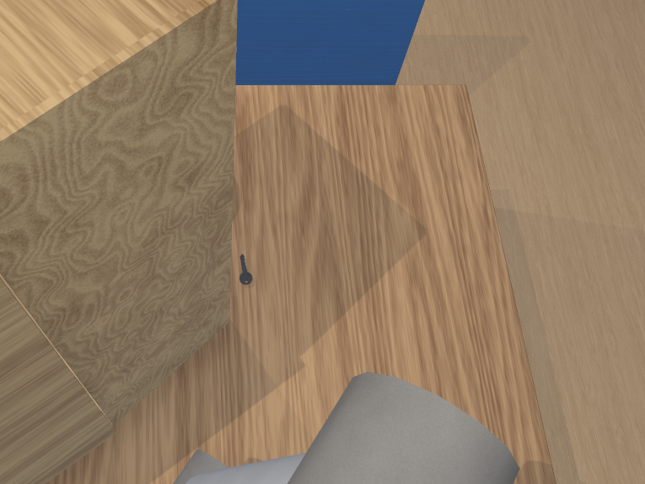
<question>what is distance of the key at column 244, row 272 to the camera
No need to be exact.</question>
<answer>102 centimeters.</answer>
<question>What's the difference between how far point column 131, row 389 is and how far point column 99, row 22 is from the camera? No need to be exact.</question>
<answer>45 centimeters.</answer>
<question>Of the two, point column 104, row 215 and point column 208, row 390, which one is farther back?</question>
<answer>Point column 208, row 390.</answer>
